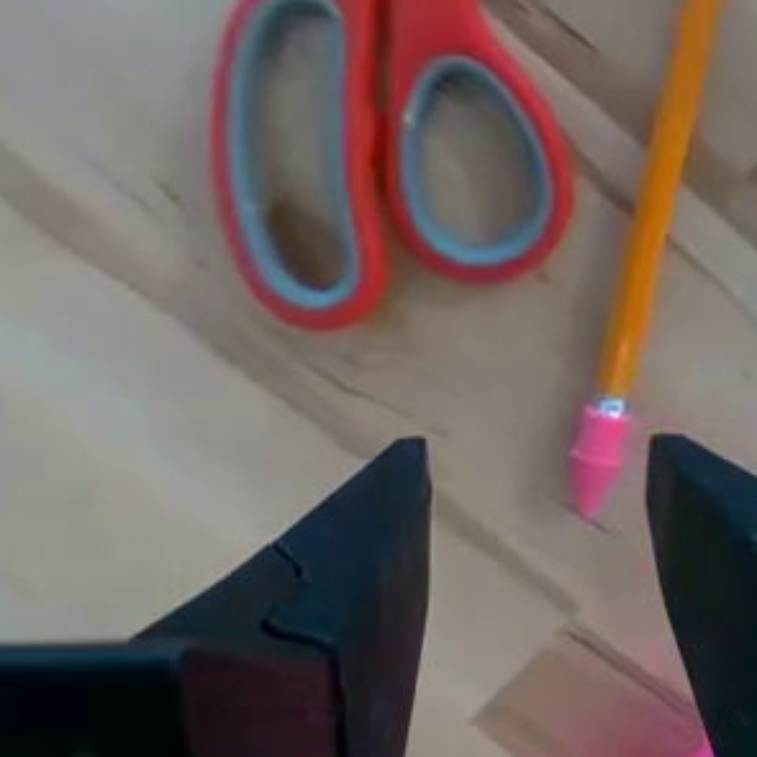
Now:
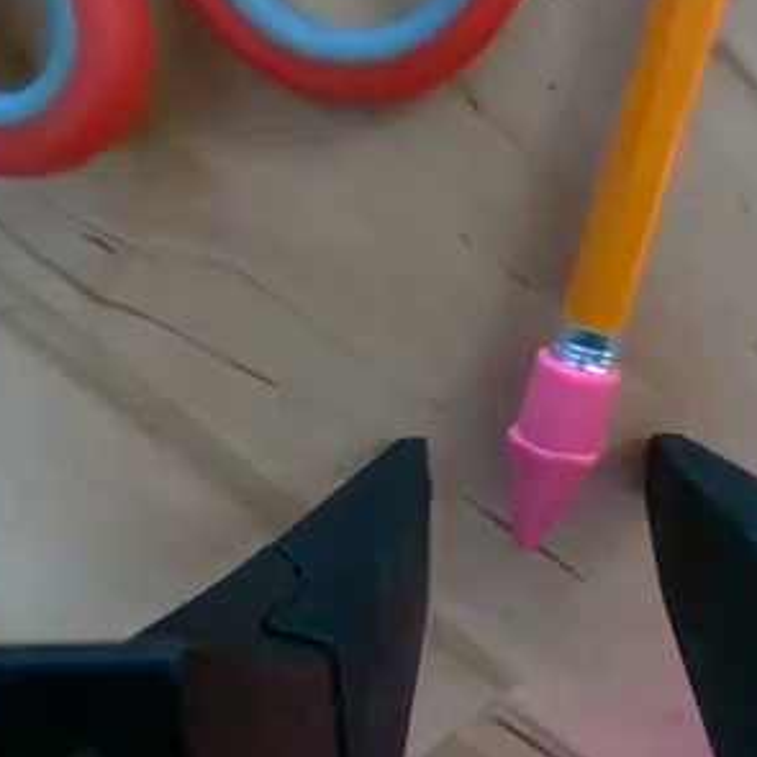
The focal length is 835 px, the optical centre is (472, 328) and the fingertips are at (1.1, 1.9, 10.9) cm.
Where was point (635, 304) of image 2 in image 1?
[636, 377]
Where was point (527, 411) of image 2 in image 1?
[580, 440]
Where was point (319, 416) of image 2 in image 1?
[467, 451]
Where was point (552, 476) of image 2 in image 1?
[595, 475]
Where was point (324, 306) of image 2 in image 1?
[469, 389]
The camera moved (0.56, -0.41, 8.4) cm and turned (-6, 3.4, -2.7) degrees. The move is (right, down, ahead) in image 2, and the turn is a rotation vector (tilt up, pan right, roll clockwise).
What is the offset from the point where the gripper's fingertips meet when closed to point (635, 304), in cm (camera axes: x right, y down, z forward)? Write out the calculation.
In image 1: (636, 377)
Lens distortion: small
Corrected for the turn = (636, 377) rotated by (6, -3.4, 2.7) degrees = (584, 296)
Shift in x = 584 - 635 = -51 px
Pixels from centre = 584 - 472 = 112 px
Depth = (focal length * move right - pixels from centre * move ahead) / shift = (835 * 0.56 - 112 * 8.4) / (-51) = (467.6 - 940.8) / (-51) = -473.2 / (-51) = 9.3 cm
Right of the camera = (x - centre x) * depth / focal length = (635 - 472) * 9.3 / 835 = 1.8 cm
Down from the camera = (y - centre y) * depth / focal length = (304 - 328) * 9.3 / 835 = -0.3 cm
From the fingertips = (right, down, depth) - fingertips = (1.8, -0.3, 9.3) - (1.1, 1.9, 10.9) = (0.7, -2.2, -1.6) cm
Between the fingers? no
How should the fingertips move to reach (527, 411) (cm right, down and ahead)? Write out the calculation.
In image 1: (580, 440)
Lens distortion: small
Corrected for the turn = (580, 440) rotated by (6, -3.4, 2.7) degrees = (526, 355)
Shift in y = 355 - 411 = -56 px
Pixels from centre = 355 - 328 = 27 px
Depth = (focal length * move down - pixels from centre * move ahead) / shift = (835 * (-0.41) - 27 * 8.4) / (-56) = (-342.35 - 226.8) / (-56) = -569.15 / (-56) = 10.2 cm
Right of the camera = (x - centre x) * depth / focal length = (527 - 472) * 10.2 / 835 = 0.7 cm
Down from the camera = (y - centre y) * depth / focal length = (411 - 328) * 10.2 / 835 = 1.0 cm
From the fingertips = (right, down, depth) - fingertips = (0.7, 1.0, 10.2) - (1.1, 1.9, 10.9) = (-0.4, -0.9, -0.7) cm
Between the fingers? maybe
